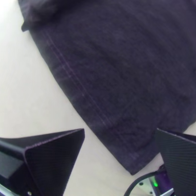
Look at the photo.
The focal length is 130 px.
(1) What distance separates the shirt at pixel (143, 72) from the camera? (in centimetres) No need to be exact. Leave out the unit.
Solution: 16
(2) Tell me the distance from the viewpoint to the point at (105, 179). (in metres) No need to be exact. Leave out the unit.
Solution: 0.18
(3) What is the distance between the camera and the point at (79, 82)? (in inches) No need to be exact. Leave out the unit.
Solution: 7
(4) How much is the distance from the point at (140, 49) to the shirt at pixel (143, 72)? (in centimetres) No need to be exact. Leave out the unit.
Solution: 3
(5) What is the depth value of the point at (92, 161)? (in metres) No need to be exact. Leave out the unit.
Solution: 0.18
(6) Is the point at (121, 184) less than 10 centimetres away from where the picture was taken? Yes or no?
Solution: no
